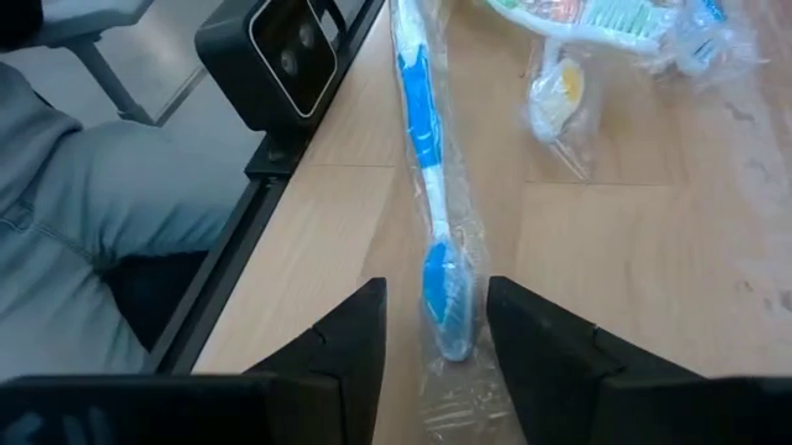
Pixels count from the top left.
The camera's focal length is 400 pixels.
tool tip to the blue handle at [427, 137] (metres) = 0.06
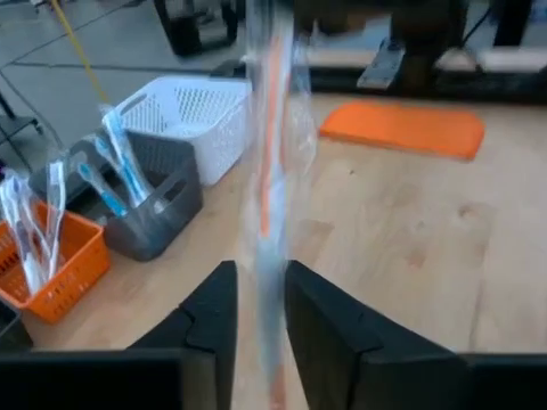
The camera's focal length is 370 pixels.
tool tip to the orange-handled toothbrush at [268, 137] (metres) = 0.04
